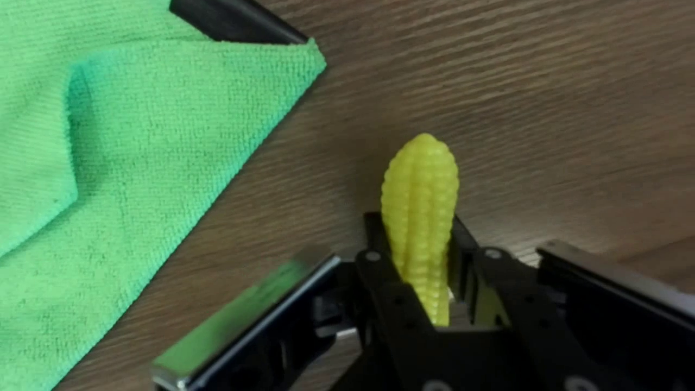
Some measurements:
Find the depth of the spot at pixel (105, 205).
Close to 0.179 m.
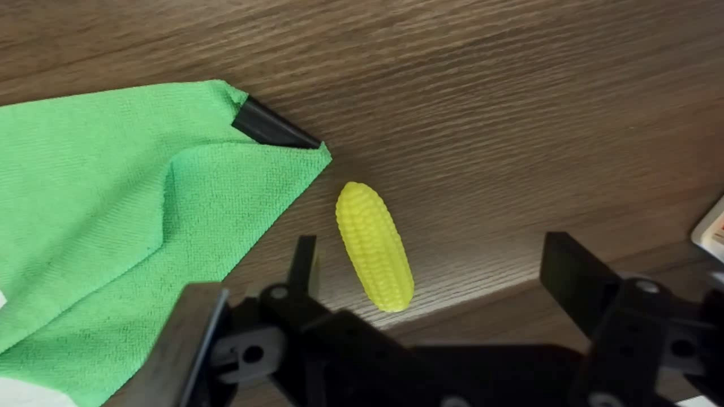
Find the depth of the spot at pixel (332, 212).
Close to 0.267 m.
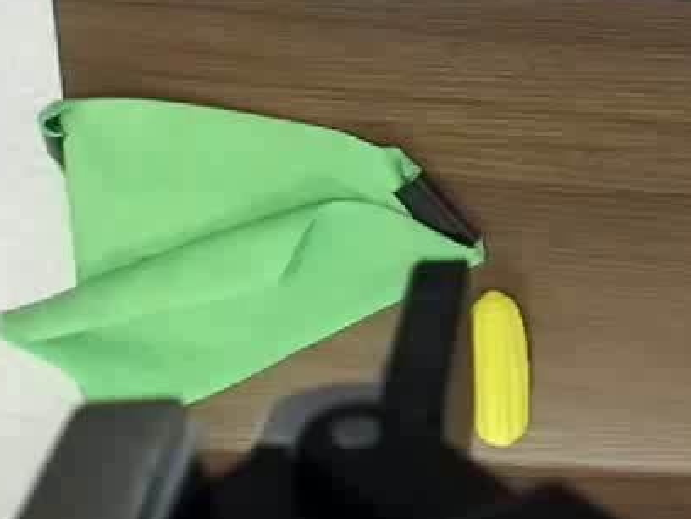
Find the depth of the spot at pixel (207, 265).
Close to 0.711 m.
